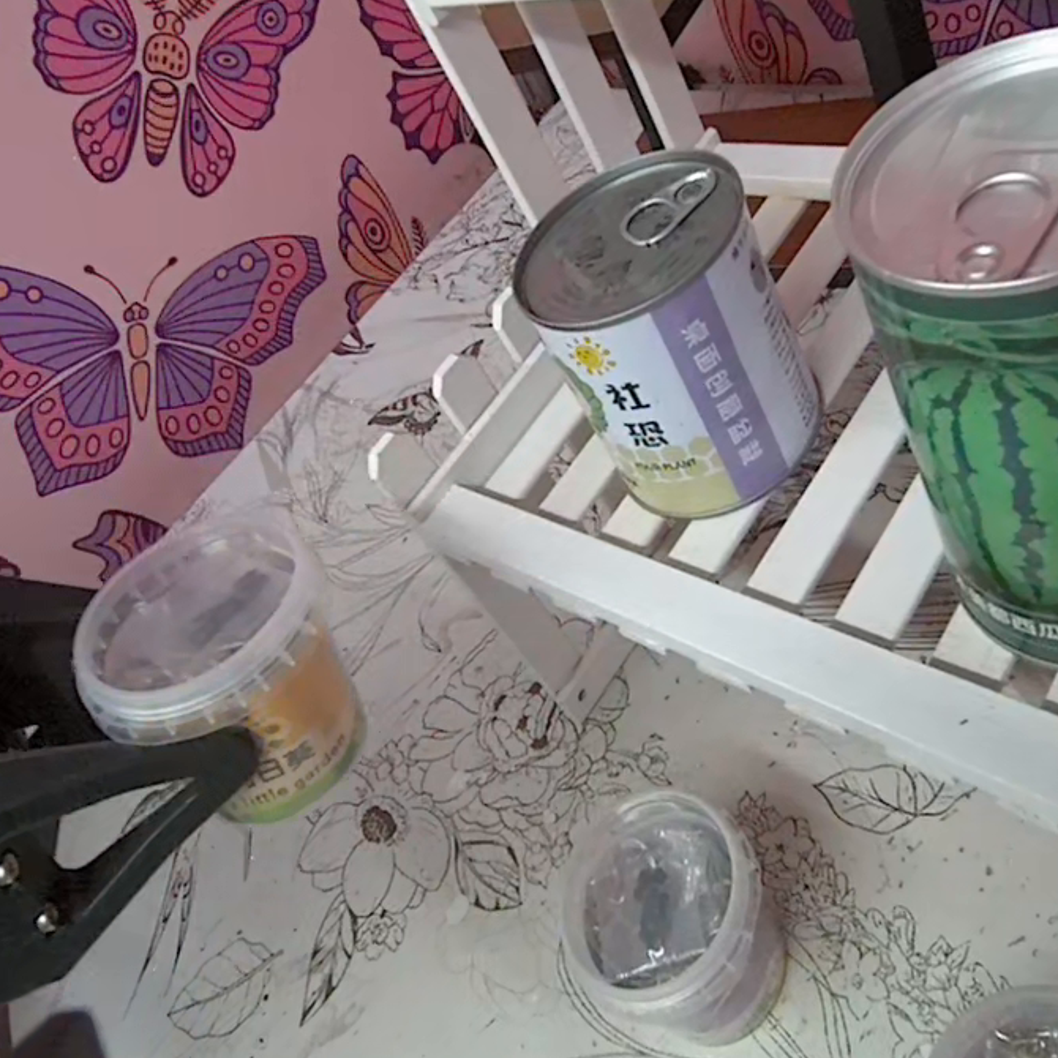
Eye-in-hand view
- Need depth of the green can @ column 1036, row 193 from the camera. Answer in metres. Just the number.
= 0.202
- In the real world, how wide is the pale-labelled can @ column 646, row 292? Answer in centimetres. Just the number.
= 6.4
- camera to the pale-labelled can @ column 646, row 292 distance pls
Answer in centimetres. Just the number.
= 29.7
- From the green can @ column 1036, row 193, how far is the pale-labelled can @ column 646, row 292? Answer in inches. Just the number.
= 4.7
